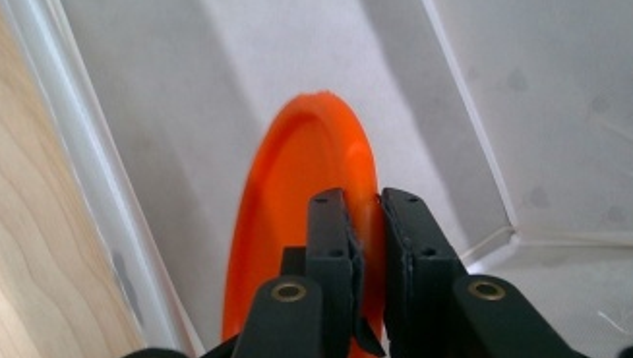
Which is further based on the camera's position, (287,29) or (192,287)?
(287,29)

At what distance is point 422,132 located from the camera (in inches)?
13.29

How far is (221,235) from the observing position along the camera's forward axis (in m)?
0.282

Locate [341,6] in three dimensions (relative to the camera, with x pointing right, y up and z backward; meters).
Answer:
(0.020, 0.133, -0.330)

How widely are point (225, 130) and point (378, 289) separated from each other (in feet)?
0.725

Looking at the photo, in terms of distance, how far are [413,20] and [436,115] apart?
8.0 cm

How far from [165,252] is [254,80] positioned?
0.132 m

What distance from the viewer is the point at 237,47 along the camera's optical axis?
30.0 cm

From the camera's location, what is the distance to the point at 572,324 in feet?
0.730

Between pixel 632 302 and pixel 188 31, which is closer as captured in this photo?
pixel 632 302

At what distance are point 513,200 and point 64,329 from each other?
0.335 metres

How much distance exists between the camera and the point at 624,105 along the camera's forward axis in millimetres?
250

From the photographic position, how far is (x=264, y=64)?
30.5 cm

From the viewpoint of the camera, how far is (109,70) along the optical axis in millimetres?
274

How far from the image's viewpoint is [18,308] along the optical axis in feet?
0.797

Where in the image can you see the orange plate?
[297, 184]

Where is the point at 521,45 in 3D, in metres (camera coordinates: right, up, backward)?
(0.147, 0.095, -0.298)

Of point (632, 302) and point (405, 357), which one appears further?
point (632, 302)
